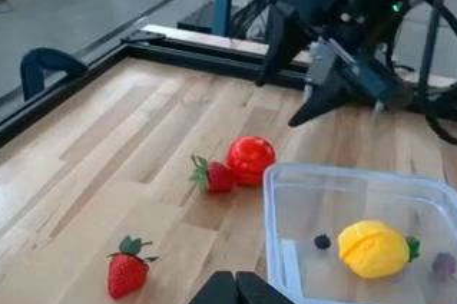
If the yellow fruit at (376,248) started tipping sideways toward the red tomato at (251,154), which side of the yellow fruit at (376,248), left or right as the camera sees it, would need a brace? left
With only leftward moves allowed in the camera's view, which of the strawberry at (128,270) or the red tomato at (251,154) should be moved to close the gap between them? the red tomato
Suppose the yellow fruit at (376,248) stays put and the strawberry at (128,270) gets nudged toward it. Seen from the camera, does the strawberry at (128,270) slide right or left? right
